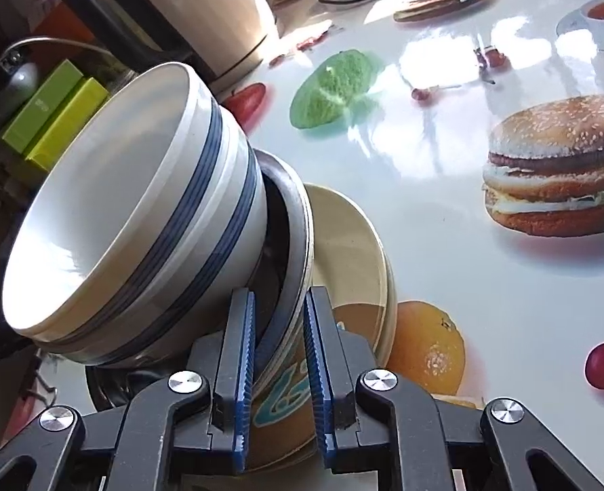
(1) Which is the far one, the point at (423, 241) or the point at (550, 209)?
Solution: The more distant is the point at (423, 241).
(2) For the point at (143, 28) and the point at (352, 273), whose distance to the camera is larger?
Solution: The point at (143, 28) lies farther out.
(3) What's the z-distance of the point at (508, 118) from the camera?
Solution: 19.7 cm, roughly.
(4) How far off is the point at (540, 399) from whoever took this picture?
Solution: That's 12.7 cm.
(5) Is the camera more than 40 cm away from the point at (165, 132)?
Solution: no
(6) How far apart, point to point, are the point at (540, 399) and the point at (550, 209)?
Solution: I'd say 8.2 cm.
